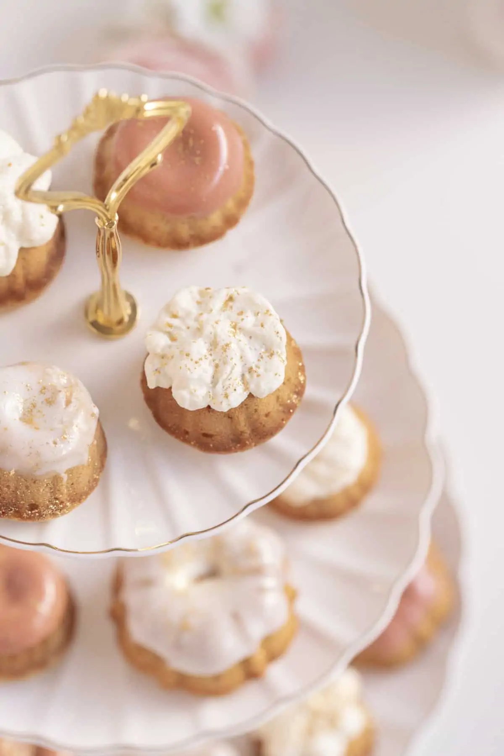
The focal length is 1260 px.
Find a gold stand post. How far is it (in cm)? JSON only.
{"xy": [97, 116], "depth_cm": 32.6}
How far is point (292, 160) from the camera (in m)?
0.419
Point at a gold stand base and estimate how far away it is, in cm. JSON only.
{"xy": [106, 325], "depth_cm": 39.1}
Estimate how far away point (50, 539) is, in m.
0.376
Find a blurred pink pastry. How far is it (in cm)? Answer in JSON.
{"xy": [180, 178], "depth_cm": 39.5}
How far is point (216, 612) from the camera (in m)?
0.474
